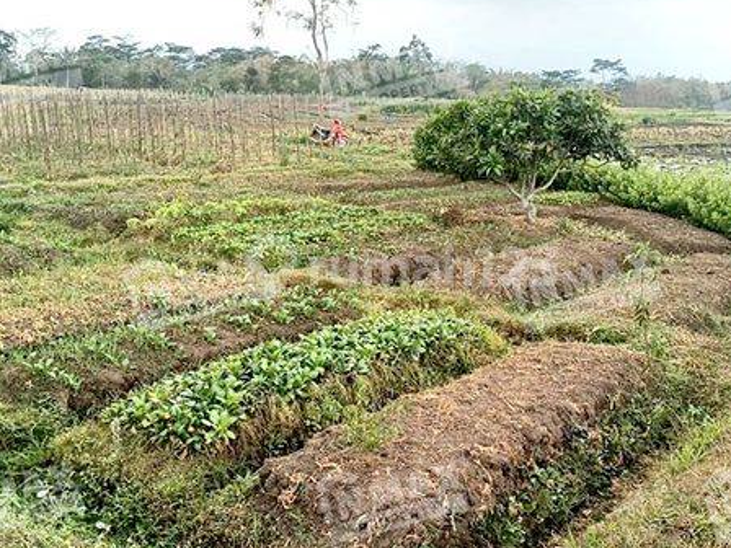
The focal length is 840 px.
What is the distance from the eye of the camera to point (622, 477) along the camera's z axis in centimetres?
638

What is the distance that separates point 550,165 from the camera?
1433 cm

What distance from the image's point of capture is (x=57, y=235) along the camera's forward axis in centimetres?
1295

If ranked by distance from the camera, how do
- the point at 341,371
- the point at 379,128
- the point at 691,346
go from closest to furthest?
1. the point at 341,371
2. the point at 691,346
3. the point at 379,128

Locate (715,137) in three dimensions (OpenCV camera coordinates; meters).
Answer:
(16.59, -6.46, 39.17)

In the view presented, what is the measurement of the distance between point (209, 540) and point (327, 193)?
1328 cm

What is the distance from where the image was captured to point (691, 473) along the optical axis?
5612mm

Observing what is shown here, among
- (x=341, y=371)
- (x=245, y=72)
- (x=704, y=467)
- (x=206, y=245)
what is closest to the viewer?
(x=704, y=467)

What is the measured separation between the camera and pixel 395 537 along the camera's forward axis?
4.98 m

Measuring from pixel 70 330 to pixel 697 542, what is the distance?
595 cm

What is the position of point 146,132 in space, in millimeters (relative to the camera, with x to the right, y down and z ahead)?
(-7591, -4897, 29527)

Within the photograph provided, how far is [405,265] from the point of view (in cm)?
1148

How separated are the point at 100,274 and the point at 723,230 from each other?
10548mm

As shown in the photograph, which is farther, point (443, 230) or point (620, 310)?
point (443, 230)

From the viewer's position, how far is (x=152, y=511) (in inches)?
215

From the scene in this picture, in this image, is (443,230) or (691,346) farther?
(443,230)

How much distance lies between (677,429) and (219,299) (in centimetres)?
494

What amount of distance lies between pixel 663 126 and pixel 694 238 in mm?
34822

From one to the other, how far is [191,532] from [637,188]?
46.2ft

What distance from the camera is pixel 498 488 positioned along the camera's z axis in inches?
220

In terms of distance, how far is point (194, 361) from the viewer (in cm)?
762

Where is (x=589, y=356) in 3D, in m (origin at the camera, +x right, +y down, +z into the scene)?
(2.03, 0.75, 7.56)

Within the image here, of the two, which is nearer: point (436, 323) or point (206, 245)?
point (436, 323)
